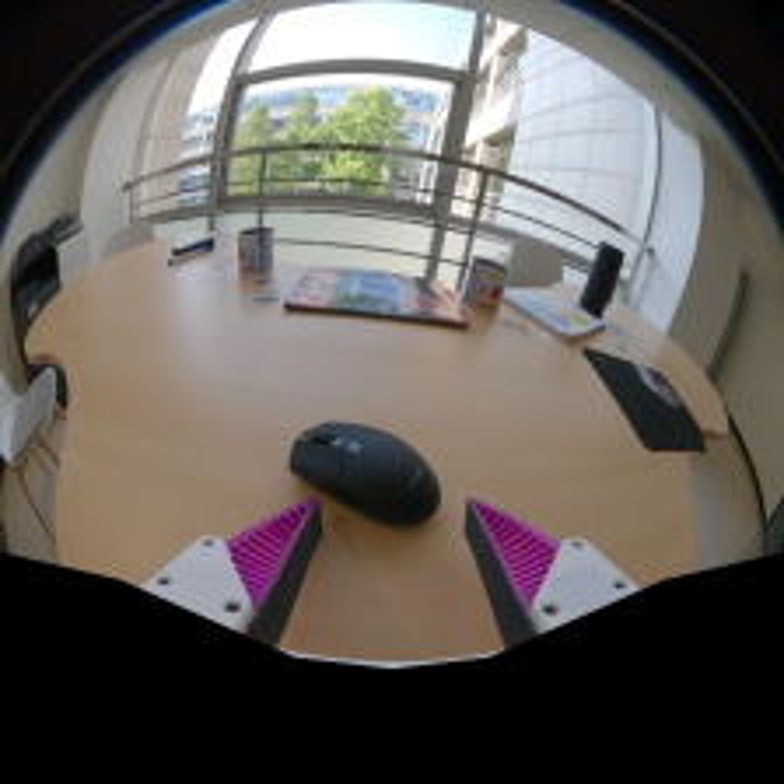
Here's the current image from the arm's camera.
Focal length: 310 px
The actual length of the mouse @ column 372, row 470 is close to 106 mm.
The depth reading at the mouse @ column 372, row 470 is 190 mm.
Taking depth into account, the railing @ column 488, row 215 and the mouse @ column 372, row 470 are 1894 mm apart.
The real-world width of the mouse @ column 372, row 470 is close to 57 mm.
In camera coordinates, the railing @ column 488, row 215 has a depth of 1589 mm.
